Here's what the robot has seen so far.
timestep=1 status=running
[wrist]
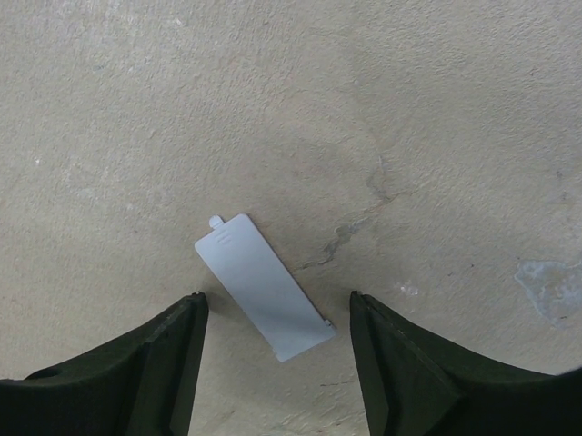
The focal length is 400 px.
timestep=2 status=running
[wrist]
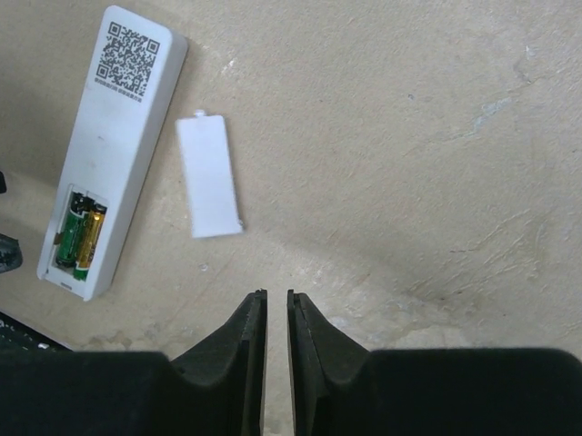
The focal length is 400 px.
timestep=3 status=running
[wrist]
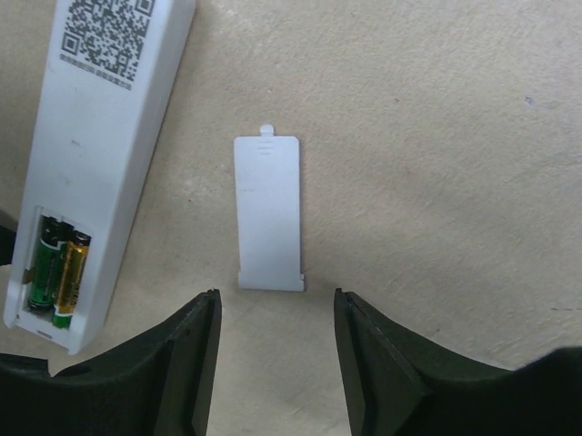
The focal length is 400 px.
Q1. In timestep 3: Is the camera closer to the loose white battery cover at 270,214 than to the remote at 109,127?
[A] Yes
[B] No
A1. B

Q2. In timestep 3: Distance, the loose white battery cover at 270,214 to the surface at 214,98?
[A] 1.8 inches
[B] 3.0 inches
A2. A

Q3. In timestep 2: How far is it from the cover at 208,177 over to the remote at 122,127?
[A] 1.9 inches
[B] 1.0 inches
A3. A

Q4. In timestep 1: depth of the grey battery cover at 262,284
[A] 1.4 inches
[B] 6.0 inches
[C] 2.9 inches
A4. B

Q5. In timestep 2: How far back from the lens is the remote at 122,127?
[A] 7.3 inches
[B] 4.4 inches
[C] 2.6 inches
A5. A

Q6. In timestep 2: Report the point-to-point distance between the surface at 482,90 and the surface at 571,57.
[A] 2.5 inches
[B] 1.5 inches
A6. B

